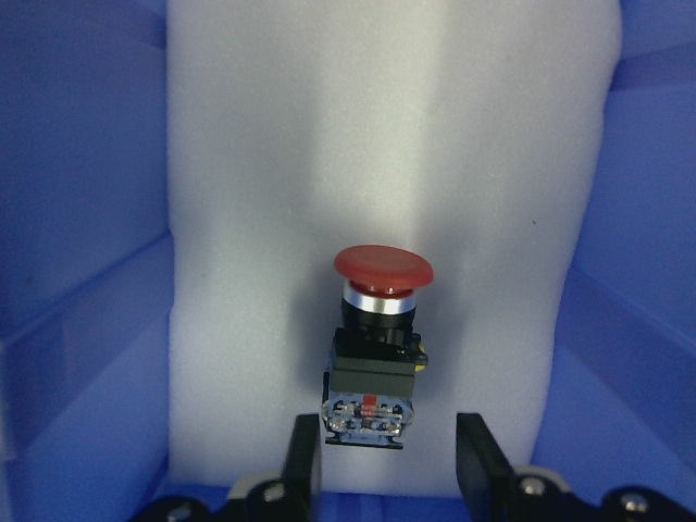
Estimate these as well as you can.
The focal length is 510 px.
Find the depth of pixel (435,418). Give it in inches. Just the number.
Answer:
9.4
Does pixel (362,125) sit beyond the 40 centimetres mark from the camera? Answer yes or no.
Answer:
no
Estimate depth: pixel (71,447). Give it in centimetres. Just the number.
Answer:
14.7
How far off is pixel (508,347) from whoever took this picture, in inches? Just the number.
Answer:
9.1
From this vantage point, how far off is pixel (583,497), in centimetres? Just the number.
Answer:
20.2
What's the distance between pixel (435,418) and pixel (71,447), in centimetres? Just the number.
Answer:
15.4
